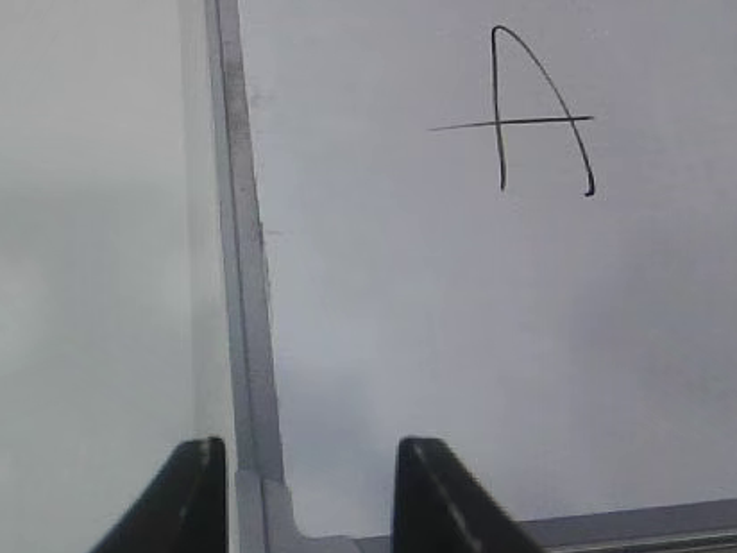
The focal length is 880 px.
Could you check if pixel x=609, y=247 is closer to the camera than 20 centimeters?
no
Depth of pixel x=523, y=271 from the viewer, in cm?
39.2 centimeters
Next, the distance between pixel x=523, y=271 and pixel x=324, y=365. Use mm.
98 millimeters
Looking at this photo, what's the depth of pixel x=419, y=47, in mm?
466 millimeters
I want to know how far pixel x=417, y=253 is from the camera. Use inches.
15.6 inches
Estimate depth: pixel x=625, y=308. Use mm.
383 millimeters
